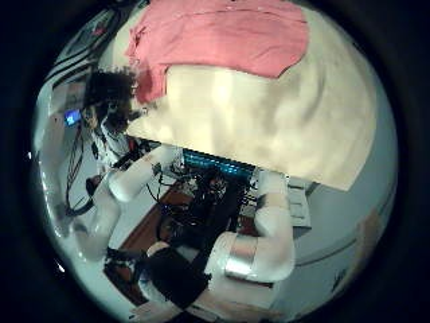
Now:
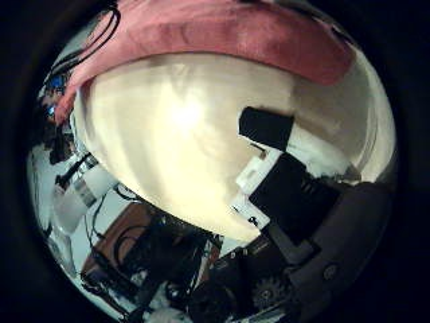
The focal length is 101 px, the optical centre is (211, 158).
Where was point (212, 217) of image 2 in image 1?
[256, 147]
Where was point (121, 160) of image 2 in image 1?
[202, 128]
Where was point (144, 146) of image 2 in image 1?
[226, 115]
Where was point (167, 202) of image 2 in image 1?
[231, 146]
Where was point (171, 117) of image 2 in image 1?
[242, 103]
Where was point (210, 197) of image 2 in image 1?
[255, 132]
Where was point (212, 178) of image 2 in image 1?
[256, 122]
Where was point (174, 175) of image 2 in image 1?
[240, 125]
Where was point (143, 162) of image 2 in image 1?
[223, 123]
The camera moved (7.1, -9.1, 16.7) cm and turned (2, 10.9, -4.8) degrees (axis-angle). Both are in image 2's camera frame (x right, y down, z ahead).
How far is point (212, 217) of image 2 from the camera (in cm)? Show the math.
Match in image 1: (256, 147)
Lens distortion: too large to triangulate
Depth by eye ≈ 12.2 cm
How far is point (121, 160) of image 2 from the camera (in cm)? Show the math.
Match in image 1: (202, 128)
Lens distortion: too large to triangulate
Depth by eye ≈ 13.3 cm
